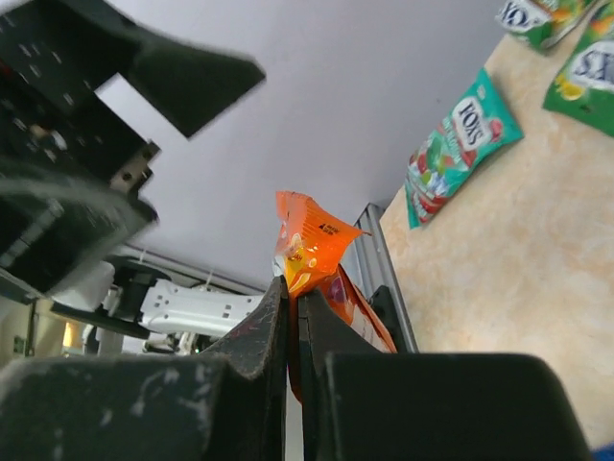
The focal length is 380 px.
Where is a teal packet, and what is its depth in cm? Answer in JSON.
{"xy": [481, 125], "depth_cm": 43.5}
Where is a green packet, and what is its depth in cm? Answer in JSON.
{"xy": [580, 91], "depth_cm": 31.8}
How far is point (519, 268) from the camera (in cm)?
33.6
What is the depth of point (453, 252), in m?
0.43
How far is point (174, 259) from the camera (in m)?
0.79
